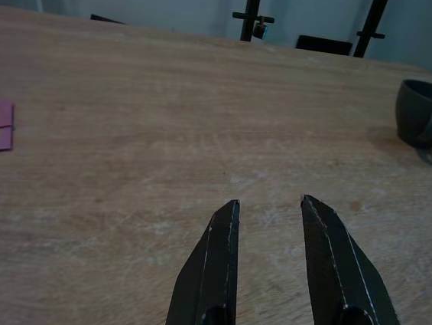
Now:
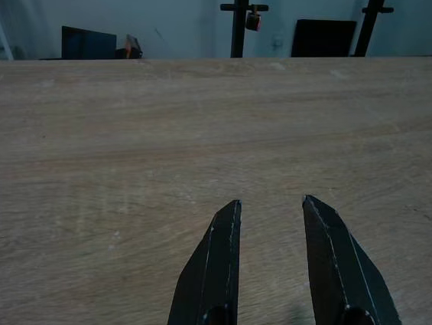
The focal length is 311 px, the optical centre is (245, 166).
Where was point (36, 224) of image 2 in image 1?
[135, 87]
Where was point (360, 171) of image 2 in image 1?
[305, 98]
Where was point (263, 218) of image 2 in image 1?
[246, 103]
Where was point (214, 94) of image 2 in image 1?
[225, 57]
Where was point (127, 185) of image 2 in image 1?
[176, 82]
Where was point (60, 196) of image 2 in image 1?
[143, 80]
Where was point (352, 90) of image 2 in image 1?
[317, 68]
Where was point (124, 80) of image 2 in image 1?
[167, 42]
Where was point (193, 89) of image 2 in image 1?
[212, 53]
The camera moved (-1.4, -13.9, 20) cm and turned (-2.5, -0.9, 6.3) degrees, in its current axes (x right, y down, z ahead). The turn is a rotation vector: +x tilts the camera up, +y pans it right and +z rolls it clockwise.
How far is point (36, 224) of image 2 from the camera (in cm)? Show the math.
Same point in image 1: (135, 87)
Lens distortion: small
With the camera's turn undone = (135, 87) rotated by (2.5, 0.9, -6.3) degrees = (130, 85)
Parallax in y = 85 − 224 = -139 px
Pixels from centre = 85 − 166 = -81 px
Depth = (focal length × move down − pixels from centre × move ahead) ÷ parallax = (311 × (-13.9) − (-81) × 20) ÷ (-139) = (-4322.9 − (-1620)) ÷ (-139) = -2702.9 ÷ (-139) = 19.4 cm
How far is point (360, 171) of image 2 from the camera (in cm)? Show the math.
Same point in image 1: (305, 98)
Lens distortion: small
With the camera's turn undone = (305, 98) rotated by (2.5, 0.9, -6.3) degrees = (302, 77)
Parallax in y = 77 − 171 = -94 px
Pixels from centre = 77 − 166 = -89 px
Depth = (focal length × move down − pixels from centre × move ahead) ÷ parallax = (311 × (-13.9) − (-89) × 20) ÷ (-94) = (-4322.9 − (-1780)) ÷ (-94) = -2542.9 ÷ (-94) = 27.1 cm
